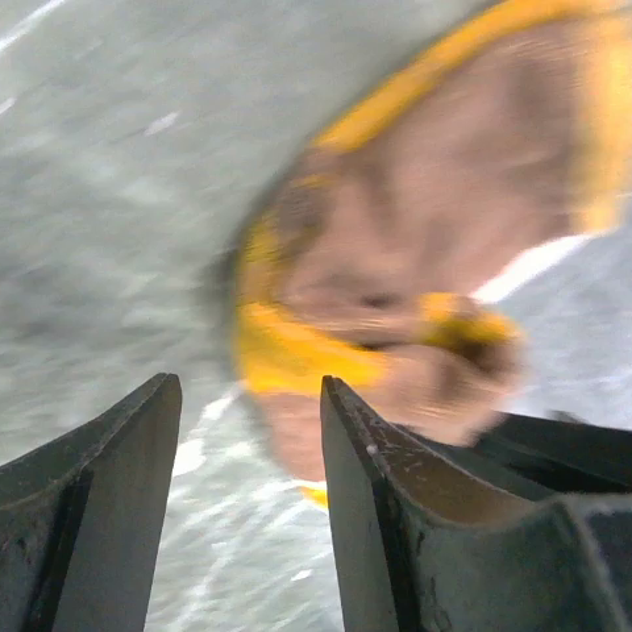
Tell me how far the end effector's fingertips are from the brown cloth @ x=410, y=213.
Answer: approximately 8.0 centimeters
